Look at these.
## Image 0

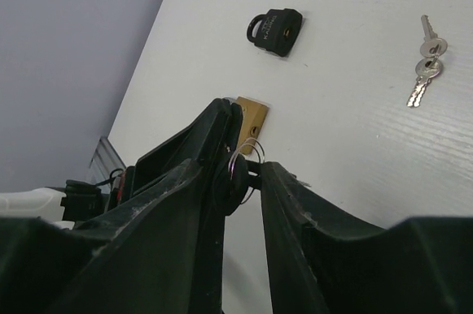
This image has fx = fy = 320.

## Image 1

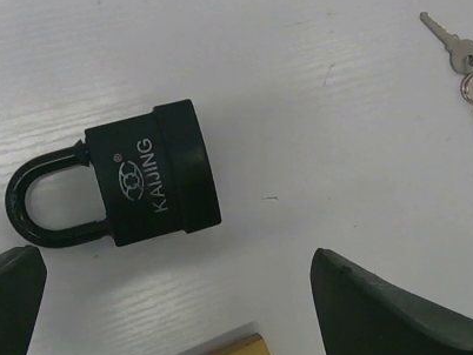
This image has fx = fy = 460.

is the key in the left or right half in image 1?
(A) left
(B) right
B
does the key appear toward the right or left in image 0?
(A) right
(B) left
A
